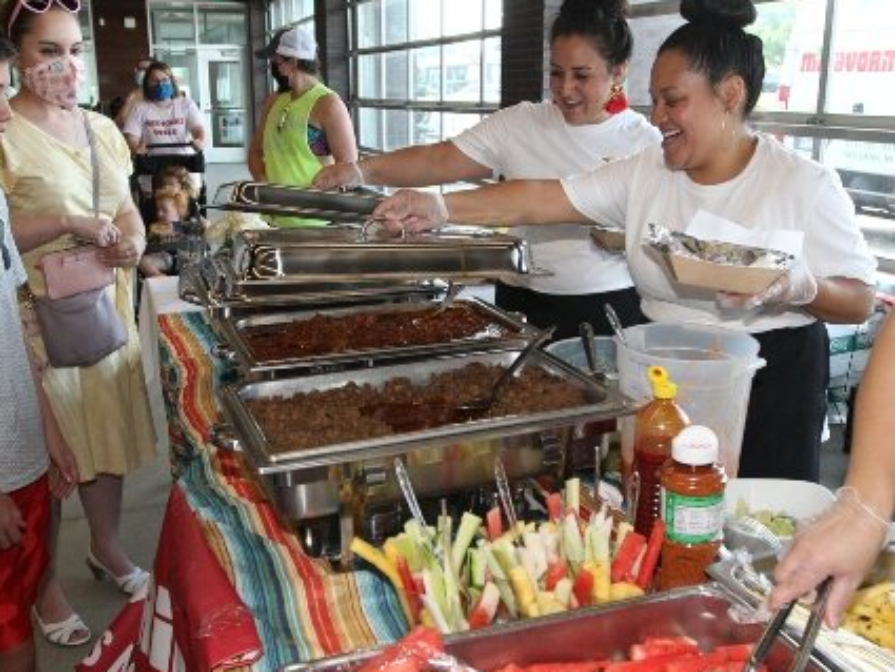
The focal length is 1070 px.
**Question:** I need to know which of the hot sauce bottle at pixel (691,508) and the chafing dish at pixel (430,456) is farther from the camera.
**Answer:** The chafing dish

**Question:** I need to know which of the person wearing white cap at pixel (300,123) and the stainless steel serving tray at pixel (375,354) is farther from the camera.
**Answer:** The person wearing white cap

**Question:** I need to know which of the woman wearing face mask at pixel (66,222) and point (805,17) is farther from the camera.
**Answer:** Point (805,17)

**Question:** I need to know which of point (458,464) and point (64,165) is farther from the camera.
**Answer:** Point (64,165)

